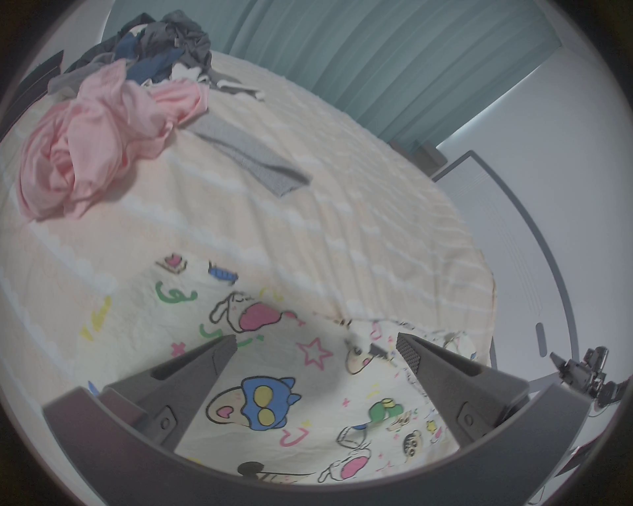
> Depth estimate for the spot at (239, 265), please.
The spot at (239, 265) sits about 148 mm away.
> Depth estimate for the spot at (428, 148), please.
The spot at (428, 148) sits about 1203 mm away.
> Depth estimate for the spot at (364, 391), please.
The spot at (364, 391) sits about 118 mm away.
> Depth estimate for the spot at (399, 225), please.
The spot at (399, 225) sits about 393 mm away.
> Depth estimate for the spot at (215, 250), please.
The spot at (215, 250) sits about 142 mm away.
> Depth estimate for the spot at (435, 150), please.
The spot at (435, 150) sits about 1164 mm away.
> Please tell me the depth of the spot at (324, 359) as seen from the camera.
The camera is 108 mm from the spot at (324, 359).
> Measure how far the spot at (324, 359) and the spot at (239, 265) are from each other.
About 107 mm, straight-line.
